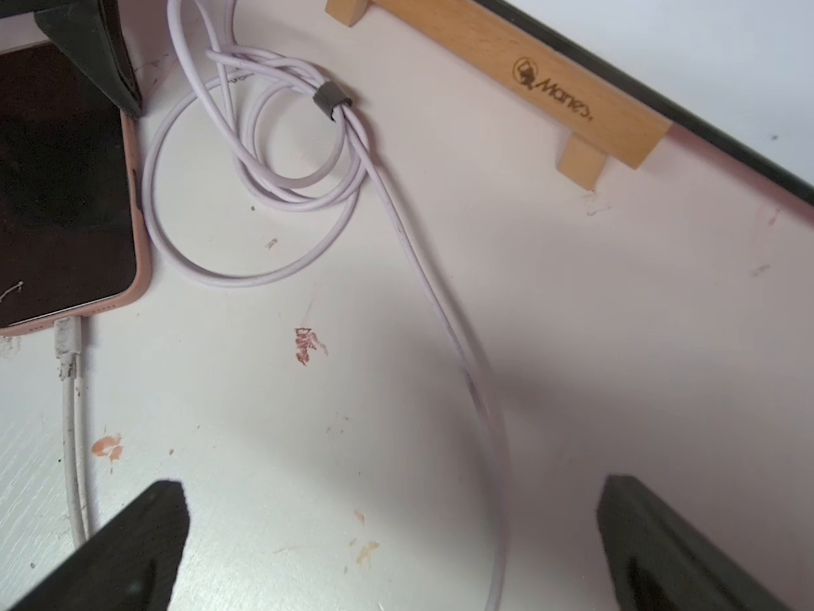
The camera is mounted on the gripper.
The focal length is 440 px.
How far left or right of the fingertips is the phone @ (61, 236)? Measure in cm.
About 15.9 cm left.
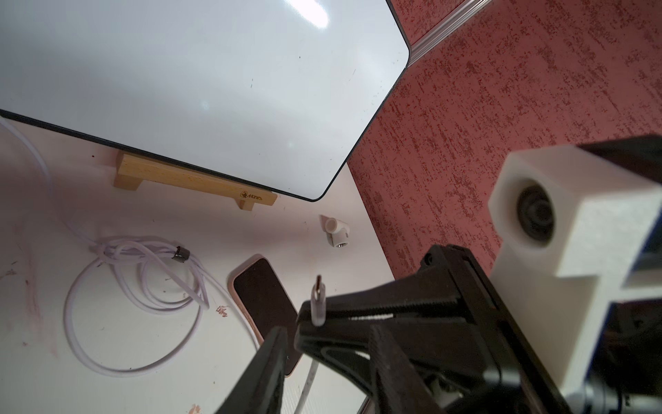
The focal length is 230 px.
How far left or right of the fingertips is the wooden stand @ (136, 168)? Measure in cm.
About 19.2 cm left.
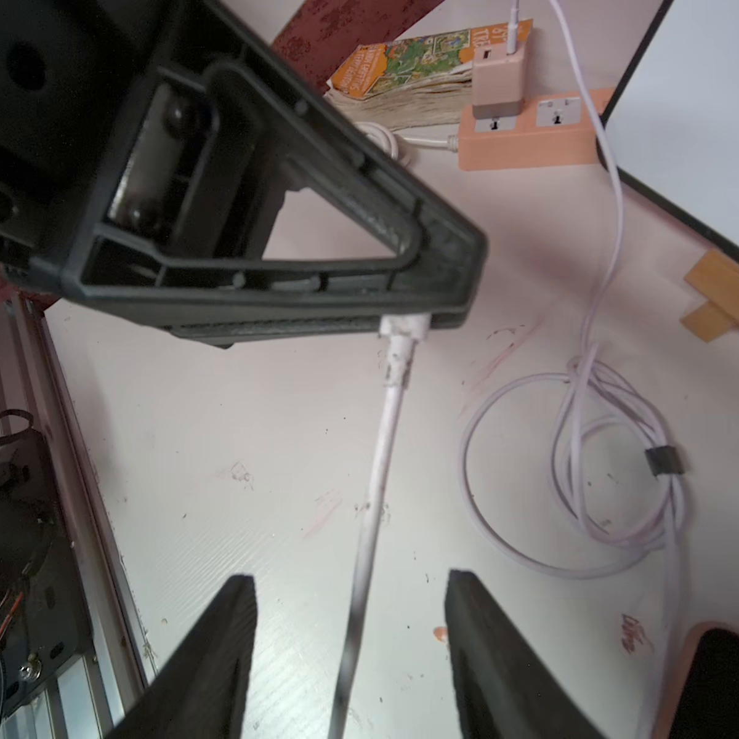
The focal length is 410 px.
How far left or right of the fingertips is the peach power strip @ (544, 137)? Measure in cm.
About 16.5 cm right.
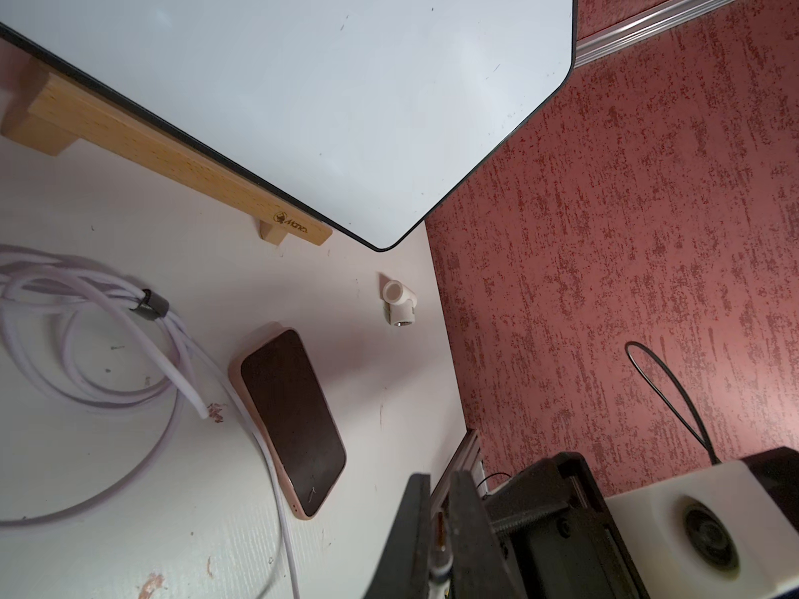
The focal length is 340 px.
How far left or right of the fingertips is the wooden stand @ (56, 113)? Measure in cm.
About 17.5 cm left.
